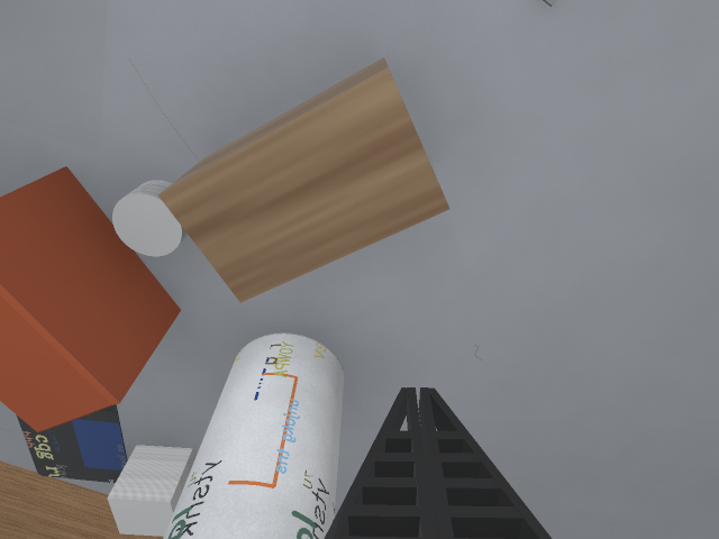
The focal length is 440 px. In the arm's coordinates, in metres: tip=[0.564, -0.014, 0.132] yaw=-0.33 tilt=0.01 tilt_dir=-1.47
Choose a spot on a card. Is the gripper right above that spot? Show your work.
Card: at (80, 447)
Spot straight below the gripper: (396, 236)
Offset right in the image: about -0.173 m
Offset up in the image: about -0.128 m
Image right, in the arm's axes = (cos(yaw), sin(yaw)) = (cos(-0.33), sin(-0.33)) = (0.946, -0.324)
Image up, in the arm's axes = (-sin(yaw), cos(yaw)) = (0.324, 0.946)
Move = offset right * image right + offset up * image up = -0.173 * (0.946, -0.324) + (-0.128) * (0.324, 0.946) = (-0.205, -0.065) m
Goal = tip + move = (0.564, -0.014) + (-0.205, -0.065) = (0.359, -0.079) m
Length of the move = sqrt((-0.205)^2 + (-0.065)^2) = 0.215 m
Lined up (within 0.02 m)? 0.215 >= 0.02, so no
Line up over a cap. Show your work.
Cap: at (147, 221)
Spot straight below the gripper: (396, 236)
Offset right in the image: about -0.091 m
Offset up in the image: about 0.013 m
Image right, in the arm's axes = (cos(yaw), sin(yaw)) = (cos(-0.33), sin(-0.33)) = (0.946, -0.324)
Image up, in the arm's axes = (-sin(yaw), cos(yaw)) = (0.324, 0.946)
Move = offset right * image right + offset up * image up = -0.091 * (0.946, -0.324) + 0.013 * (0.324, 0.946) = (-0.082, 0.042) m
Goal = tip + move = (0.564, -0.014) + (-0.082, 0.042) = (0.482, 0.028) m
Length of the move = sqrt((-0.082)^2 + 0.042^2) = 0.092 m
Already lined up (within 0.02 m)? 0.092 >= 0.02, so no
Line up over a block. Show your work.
Block: at (309, 185)
Spot straight below the gripper: (396, 236)
Offset right in the image: about -0.028 m
Offset up in the image: about 0.035 m
Image right, in the arm's axes = (cos(yaw), sin(yaw)) = (cos(-0.33), sin(-0.33)) = (0.946, -0.324)
Image up, in the arm's axes = (-sin(yaw), cos(yaw)) = (0.324, 0.946)
Move = offset right * image right + offset up * image up = -0.028 * (0.946, -0.324) + 0.035 * (0.324, 0.946) = (-0.015, 0.042) m
Goal = tip + move = (0.564, -0.014) + (-0.015, 0.042) = (0.549, 0.028) m
Length of the move = sqrt((-0.015)^2 + 0.042^2) = 0.045 m
Already lined up (within 0.02 m)? 0.045 >= 0.02, so no
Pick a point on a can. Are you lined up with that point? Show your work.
Can: at (269, 447)
Spot straight below the gripper: (396, 236)
Offset right in the image: about -0.045 m
Offset up in the image: about -0.046 m
Image right, in the arm's axes = (cos(yaw), sin(yaw)) = (cos(-0.33), sin(-0.33)) = (0.946, -0.324)
Image up, in the arm's axes = (-sin(yaw), cos(yaw)) = (0.324, 0.946)
Move = offset right * image right + offset up * image up = -0.045 * (0.946, -0.324) + (-0.046) * (0.324, 0.946) = (-0.057, -0.029) m
Goal = tip + move = (0.564, -0.014) + (-0.057, -0.029) = (0.507, -0.043) m
Length of the move = sqrt((-0.057)^2 + (-0.029)^2) = 0.064 m
Lined up (within 0.02 m)? 0.064 >= 0.02, so no
